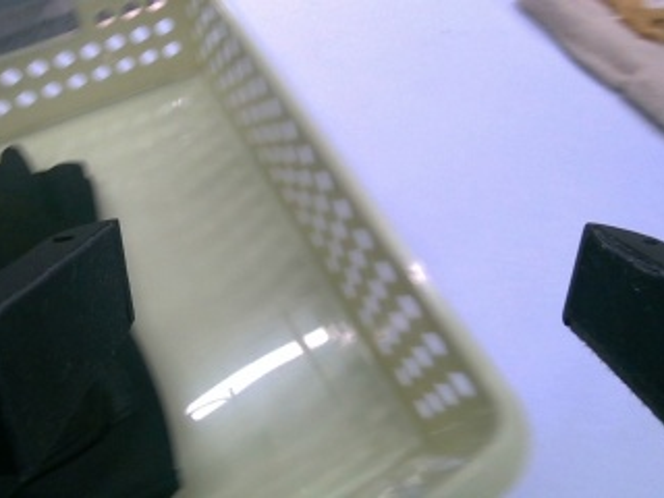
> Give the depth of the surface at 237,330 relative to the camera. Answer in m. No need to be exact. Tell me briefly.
Close to 0.22 metres.
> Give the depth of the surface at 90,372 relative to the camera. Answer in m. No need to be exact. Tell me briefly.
Close to 0.07 metres.
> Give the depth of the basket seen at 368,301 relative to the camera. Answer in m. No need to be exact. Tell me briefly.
Close to 0.19 metres.
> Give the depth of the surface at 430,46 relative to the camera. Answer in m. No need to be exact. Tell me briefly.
Close to 0.32 metres.
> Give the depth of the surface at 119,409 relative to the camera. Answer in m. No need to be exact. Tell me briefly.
Close to 0.18 metres.
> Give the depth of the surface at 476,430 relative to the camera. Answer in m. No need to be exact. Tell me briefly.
Close to 0.15 metres.
